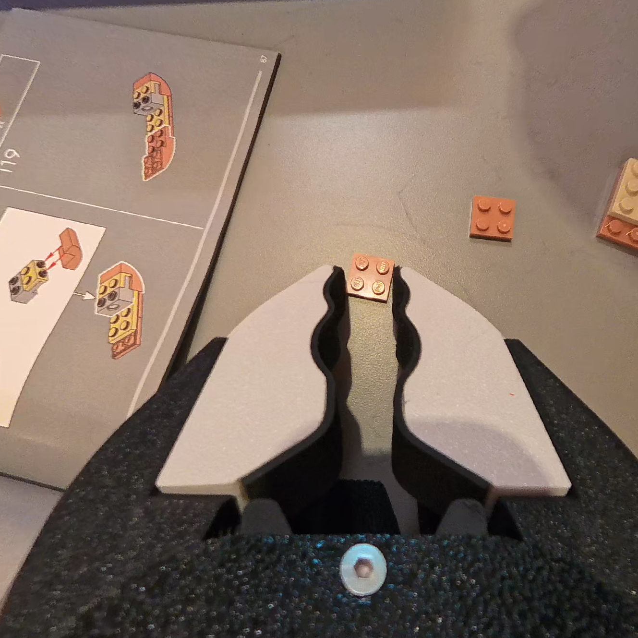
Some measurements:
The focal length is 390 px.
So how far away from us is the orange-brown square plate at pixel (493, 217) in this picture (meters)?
Approx. 0.14 meters
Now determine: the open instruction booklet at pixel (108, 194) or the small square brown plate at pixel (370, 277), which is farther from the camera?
The open instruction booklet
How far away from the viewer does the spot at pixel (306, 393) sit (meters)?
Approx. 0.08 meters
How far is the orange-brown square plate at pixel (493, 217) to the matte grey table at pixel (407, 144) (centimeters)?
Approx. 5 centimeters
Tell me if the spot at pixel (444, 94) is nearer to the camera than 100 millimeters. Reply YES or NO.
NO
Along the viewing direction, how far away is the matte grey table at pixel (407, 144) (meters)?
Approx. 0.15 meters
